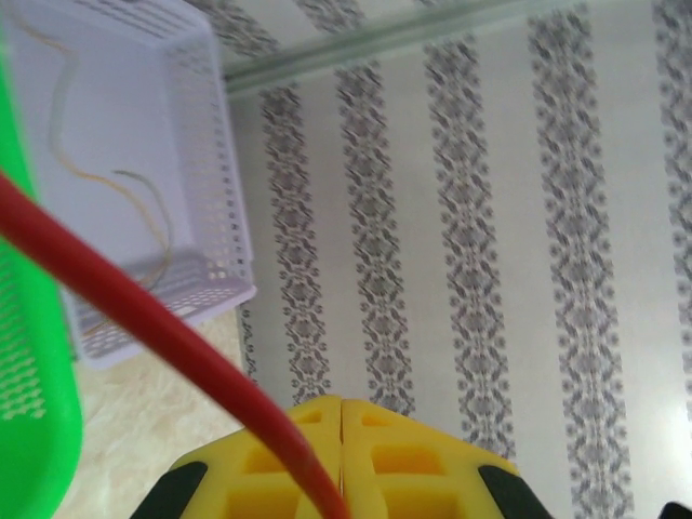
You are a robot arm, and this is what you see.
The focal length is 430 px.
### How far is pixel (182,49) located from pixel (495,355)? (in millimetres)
Close to 566 millimetres.

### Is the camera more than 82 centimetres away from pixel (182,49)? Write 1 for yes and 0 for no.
0

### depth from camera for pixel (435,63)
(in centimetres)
Maybe 59.0 centimetres.

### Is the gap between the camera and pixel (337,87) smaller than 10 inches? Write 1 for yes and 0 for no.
0

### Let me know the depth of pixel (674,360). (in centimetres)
That's 51.2 centimetres.

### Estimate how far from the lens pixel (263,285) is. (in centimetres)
It's about 70.7 centimetres away.

